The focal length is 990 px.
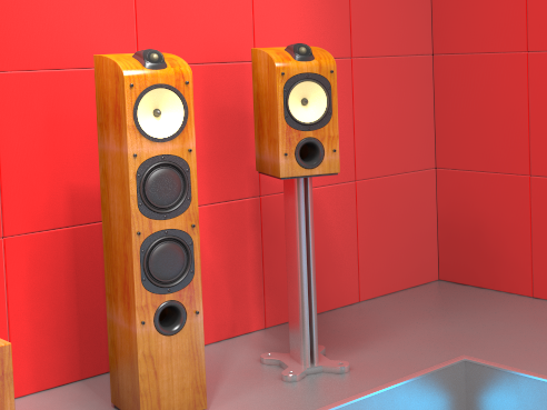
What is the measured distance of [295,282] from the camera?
3.22 metres

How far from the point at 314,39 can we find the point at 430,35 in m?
0.69

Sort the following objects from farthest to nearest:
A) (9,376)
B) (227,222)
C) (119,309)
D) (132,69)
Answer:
(227,222)
(119,309)
(132,69)
(9,376)

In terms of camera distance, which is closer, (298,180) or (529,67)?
(298,180)

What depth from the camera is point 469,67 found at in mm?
4092

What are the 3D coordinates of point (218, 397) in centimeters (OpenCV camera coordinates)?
(-16, 58, 305)

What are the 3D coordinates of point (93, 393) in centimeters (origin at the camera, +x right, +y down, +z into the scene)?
(-55, 58, 314)

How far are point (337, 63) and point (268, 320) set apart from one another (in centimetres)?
103

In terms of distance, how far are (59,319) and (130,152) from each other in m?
0.76

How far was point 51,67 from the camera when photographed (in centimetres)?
309

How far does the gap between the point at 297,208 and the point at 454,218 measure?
133 centimetres

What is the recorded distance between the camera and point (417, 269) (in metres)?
4.29

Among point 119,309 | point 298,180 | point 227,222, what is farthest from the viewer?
point 227,222

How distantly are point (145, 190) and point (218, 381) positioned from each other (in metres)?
0.77

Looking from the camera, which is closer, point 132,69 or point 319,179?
point 132,69

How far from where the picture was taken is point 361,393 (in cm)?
300

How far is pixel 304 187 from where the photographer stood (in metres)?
3.13

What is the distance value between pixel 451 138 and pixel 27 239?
6.34ft

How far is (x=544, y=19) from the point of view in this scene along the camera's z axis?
149 inches

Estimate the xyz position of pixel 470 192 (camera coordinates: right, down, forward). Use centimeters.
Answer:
(84, -5, 418)

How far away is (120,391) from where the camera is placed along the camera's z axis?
294cm

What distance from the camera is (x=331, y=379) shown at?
124 inches
